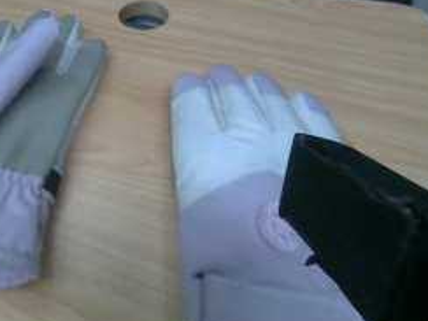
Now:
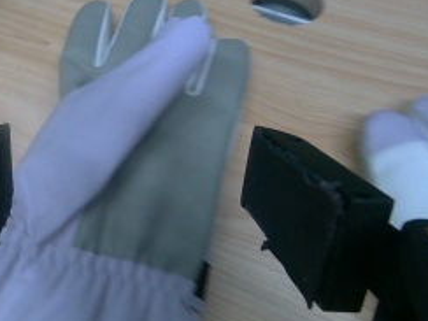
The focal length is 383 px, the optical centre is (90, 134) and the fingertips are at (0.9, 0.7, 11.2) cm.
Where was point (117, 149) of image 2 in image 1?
out of view
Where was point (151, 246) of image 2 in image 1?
[16, 160]
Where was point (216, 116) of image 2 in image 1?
[74, 85]
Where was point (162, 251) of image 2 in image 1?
[23, 162]
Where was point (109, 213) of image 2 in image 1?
out of view
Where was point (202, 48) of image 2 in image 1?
[53, 37]
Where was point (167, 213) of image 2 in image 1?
[29, 141]
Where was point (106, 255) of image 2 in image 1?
out of view
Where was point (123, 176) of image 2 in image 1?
[5, 121]
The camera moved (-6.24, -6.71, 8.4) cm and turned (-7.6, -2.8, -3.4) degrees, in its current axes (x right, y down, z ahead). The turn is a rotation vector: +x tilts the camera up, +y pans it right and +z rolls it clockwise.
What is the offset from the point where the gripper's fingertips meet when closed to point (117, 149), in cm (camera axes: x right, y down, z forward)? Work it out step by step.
Same point in image 1: out of view, so can't triangulate
Depth ≈ 17.4 cm
Right of the camera = (x − centre x) × depth ÷ focal length = (117 − 90) × 17.4 ÷ 383 = 1.2 cm
Down from the camera = (y − centre y) × depth ÷ focal length = (149 − 134) × 17.4 ÷ 383 = 0.7 cm
From the fingertips = (right, down, depth) − fingertips = (1.2, 0.7, 17.4) − (0.9, 0.7, 11.2) = (0.3, 0.0, 6.2) cm
Between the fingers? no
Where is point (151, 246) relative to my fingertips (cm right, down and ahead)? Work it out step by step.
Same point in image 1: (16, 160)
Lens distortion: small
With the camera's turn undone = (16, 160) rotated by (7.6, 2.8, 3.4) degrees = (35, 105)
Shift in y = 105 − 246 = -141 px
Pixels from centre = 105 − 134 = -29 px
Depth = (focal length × move down − pixels from centre × move ahead) ÷ shift = (383 × (-6.71) − (-29) × 8.4) ÷ (-141) = (-2569.93 − (-243.6)) ÷ (-141) = -2326.33 ÷ (-141) = 16.5 cm
Right of the camera = (x − centre x) × depth ÷ focal length = (151 − 90) × 16.5 ÷ 383 = 2.6 cm
Down from the camera = (y − centre y) × depth ÷ focal length = (246 − 134) × 16.5 ÷ 383 = 4.8 cm
From the fingertips = (right, down, depth) − fingertips = (2.6, 4.8, 16.5) − (0.9, 0.7, 11.2) = (1.7, 4.1, 5.3) cm
Between the fingers? no
